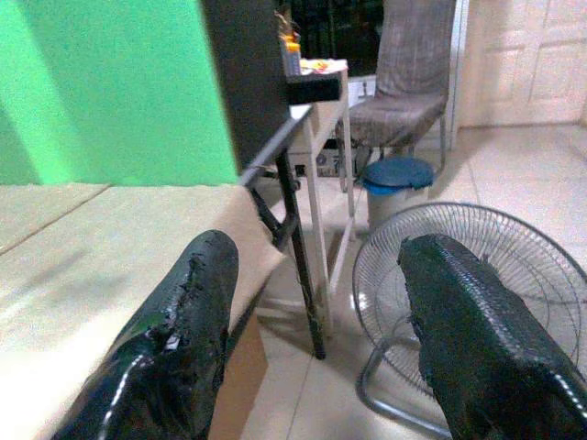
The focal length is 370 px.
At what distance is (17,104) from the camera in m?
0.524

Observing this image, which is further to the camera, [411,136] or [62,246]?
[411,136]

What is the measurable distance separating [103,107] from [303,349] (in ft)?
2.505

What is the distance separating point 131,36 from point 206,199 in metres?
0.192

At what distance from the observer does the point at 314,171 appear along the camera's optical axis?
2.716 feet

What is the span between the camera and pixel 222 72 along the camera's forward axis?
1.356 feet

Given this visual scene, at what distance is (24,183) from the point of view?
61.9 cm

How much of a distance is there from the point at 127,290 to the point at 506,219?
582 mm

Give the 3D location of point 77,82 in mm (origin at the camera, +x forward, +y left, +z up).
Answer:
(458, 267, 170)

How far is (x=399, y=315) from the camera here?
28.28 inches

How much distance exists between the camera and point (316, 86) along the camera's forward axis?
2.504 feet

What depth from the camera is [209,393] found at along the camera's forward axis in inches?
2.90

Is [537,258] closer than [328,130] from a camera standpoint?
Yes

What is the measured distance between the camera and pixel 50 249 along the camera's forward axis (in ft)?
1.302

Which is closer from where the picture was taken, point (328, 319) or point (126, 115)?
point (126, 115)

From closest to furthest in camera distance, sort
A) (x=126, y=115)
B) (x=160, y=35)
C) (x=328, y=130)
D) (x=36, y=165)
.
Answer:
(x=160, y=35)
(x=126, y=115)
(x=36, y=165)
(x=328, y=130)

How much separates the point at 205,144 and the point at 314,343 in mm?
649

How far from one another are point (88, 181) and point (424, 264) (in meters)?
0.577

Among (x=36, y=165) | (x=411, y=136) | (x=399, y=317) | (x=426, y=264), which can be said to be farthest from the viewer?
(x=411, y=136)

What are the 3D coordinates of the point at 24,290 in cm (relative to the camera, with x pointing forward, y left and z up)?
(33.3, 24.1, -6.4)

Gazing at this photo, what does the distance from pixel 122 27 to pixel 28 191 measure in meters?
0.351

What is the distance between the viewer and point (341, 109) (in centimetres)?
102.7

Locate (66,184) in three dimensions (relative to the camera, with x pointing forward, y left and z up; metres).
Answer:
(0.574, 0.351, 0.052)
